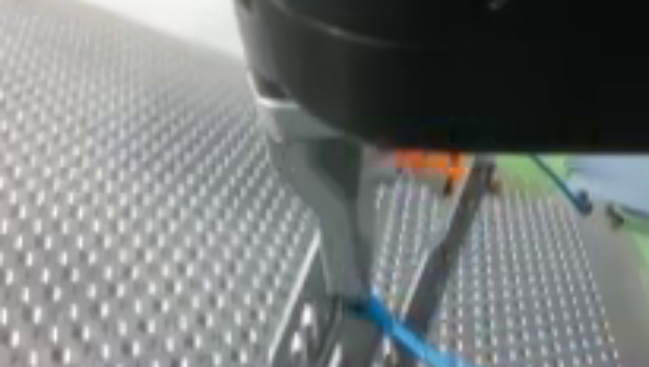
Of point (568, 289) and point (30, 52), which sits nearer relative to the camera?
point (568, 289)

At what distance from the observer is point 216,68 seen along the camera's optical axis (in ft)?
2.682

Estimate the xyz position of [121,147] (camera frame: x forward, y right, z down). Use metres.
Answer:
(0.597, -0.118, -0.021)

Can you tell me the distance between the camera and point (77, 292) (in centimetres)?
43.3

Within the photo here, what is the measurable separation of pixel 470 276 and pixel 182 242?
0.593 ft

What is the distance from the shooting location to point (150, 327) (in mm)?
424

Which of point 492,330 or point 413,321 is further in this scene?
point 492,330

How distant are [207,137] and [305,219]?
0.112 meters

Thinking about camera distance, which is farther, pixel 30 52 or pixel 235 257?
pixel 30 52

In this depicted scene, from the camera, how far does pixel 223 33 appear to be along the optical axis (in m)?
1.318

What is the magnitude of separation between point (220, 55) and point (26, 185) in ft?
1.228

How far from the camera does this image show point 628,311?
62.3cm

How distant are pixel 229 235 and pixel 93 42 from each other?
303mm

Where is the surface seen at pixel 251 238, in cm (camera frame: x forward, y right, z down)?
(53.7, -3.9, 3.0)

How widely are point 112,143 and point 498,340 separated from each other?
25.7 cm

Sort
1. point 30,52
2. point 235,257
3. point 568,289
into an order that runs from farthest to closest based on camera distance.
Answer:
point 30,52
point 568,289
point 235,257

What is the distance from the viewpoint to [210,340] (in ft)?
1.397

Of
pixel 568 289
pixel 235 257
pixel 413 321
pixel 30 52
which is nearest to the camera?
pixel 413 321

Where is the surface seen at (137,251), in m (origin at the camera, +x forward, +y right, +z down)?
(0.482, -0.089, 0.033)

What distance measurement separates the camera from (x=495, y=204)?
2.431 feet

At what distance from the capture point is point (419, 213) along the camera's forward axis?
659 mm

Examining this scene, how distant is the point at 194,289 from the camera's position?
463 mm
